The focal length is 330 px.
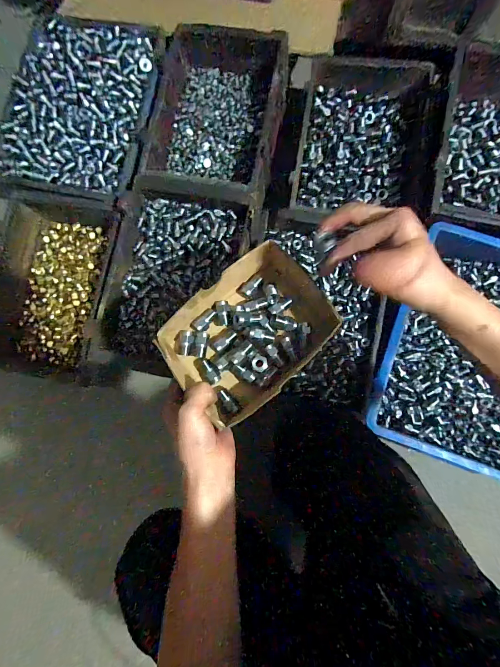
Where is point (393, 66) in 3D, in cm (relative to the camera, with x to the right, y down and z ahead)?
(30.4, -56.5, 69.2)

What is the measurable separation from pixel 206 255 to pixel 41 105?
438 mm

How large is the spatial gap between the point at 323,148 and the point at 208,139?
245mm

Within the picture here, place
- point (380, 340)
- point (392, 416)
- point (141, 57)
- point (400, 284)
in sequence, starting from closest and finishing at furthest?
point (400, 284)
point (380, 340)
point (392, 416)
point (141, 57)

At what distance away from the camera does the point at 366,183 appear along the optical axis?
0.681 m

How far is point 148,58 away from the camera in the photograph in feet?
2.239

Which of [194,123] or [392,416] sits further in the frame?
[194,123]

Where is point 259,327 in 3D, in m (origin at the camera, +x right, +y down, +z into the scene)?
(0.011, -0.007, 0.370)

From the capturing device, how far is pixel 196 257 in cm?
61.8

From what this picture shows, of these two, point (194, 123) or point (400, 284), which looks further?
point (194, 123)

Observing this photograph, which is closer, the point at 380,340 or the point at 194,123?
the point at 380,340

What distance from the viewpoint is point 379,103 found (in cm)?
72.5

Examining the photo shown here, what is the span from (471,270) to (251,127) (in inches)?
21.10

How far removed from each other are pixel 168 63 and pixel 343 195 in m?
0.491

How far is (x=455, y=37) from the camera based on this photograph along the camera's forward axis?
63.4cm

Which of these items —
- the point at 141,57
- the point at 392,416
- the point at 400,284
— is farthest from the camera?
the point at 141,57

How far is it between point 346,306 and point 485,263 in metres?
0.288

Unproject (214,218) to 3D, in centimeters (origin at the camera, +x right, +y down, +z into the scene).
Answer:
(-6.8, -21.7, 61.7)

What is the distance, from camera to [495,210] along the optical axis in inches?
25.66

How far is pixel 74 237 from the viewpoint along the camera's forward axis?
0.724 meters

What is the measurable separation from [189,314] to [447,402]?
0.507 m

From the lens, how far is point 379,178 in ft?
2.216

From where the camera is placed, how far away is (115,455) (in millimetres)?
611
